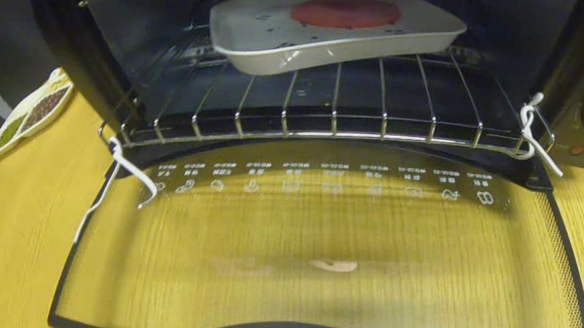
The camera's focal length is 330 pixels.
1. does the spot at pixel x=482, y=210 sit closer to the lens than the white plate at pixel x=264, y=41 does
True or false?
true
2. Report the depth value at the spot at pixel x=476, y=249. [inches]
5.7
3. Estimate the distance between the camera and the toaster oven at pixel x=344, y=41. [inches]
6.9
